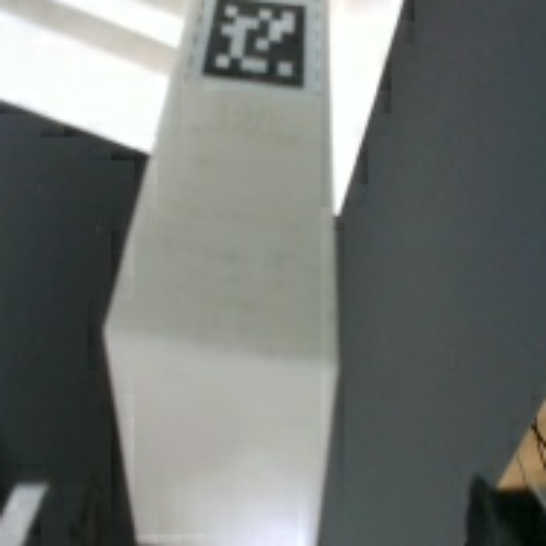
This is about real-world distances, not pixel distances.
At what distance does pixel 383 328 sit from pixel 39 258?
7.17 inches

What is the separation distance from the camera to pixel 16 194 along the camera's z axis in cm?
20.9

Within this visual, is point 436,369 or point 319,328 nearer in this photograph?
point 319,328

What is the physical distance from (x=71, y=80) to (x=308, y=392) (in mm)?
136

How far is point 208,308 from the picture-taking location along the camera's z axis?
0.063 meters

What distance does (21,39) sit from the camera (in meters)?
0.156

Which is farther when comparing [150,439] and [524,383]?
[524,383]

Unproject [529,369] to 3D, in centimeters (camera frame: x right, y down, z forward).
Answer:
(15.4, 3.3, 28.4)

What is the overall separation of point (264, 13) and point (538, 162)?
0.179m

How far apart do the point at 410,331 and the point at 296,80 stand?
0.192 m

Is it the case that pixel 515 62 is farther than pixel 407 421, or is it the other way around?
pixel 407 421

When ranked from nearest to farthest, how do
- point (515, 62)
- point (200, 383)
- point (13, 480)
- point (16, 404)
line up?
point (200, 383)
point (515, 62)
point (16, 404)
point (13, 480)

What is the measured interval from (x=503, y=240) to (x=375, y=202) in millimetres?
72

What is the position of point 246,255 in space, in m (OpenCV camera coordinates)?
(-0.004, -0.001, 0.067)

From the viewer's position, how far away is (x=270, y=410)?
0.063 m

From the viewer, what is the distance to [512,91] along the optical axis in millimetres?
211

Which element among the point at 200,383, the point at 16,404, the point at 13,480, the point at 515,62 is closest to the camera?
the point at 200,383

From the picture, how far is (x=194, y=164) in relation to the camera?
0.077 m

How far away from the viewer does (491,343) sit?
0.272 meters

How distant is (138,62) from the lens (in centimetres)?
16.3

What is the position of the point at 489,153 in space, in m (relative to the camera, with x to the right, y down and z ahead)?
(0.102, -0.032, 0.222)

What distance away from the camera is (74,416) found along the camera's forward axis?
0.269m
